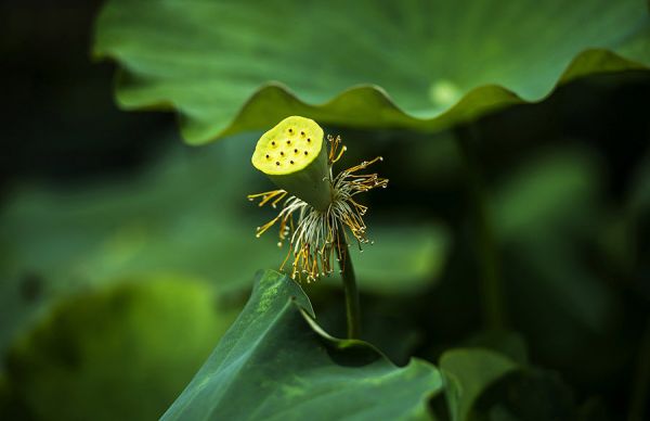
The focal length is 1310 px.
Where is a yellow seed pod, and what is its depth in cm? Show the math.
Location: (296, 160)
Edges: (275, 126), (326, 207)
Size in pixels = sqrt((326 - 275)^2 + (207 - 126)^2) = 96 px
True size: about 4.0 cm
Depth = focal length * true size / size in pixels = 1310 * 4.0 / 96 = 54.6 cm
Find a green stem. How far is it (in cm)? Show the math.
Location: (482, 234)
Edges: (465, 126), (497, 328)
Size in pixels = sqrt((497 - 465)^2 + (328 - 126)^2) = 205 px
True size: about 12.7 cm
Depth = focal length * true size / size in pixels = 1310 * 12.7 / 205 = 81.2 cm
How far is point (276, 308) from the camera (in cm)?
54.2
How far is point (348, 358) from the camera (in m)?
0.530
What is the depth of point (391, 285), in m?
0.937
